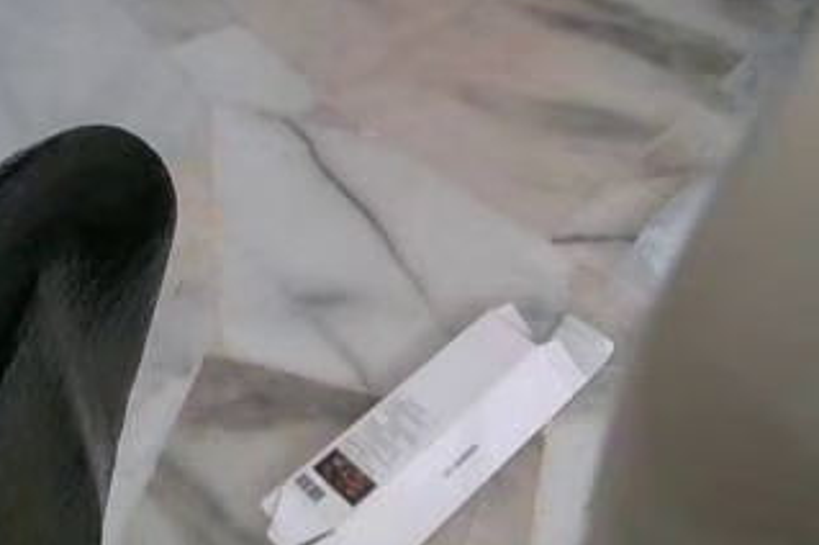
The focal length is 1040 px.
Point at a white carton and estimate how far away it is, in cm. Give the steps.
Pixel: (378, 492)
Edges: (390, 391), (478, 488)
Apparent span = √((478 - 390)² + (488 - 391)²) = 131 px
Actual span ≈ 10.7 cm
Distance = focal length · actual span / apparent span = 1040 · 10.7 / 131 = 84.9 cm
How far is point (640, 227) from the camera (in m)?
1.071
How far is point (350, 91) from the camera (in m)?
1.208
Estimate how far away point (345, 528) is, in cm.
79.3
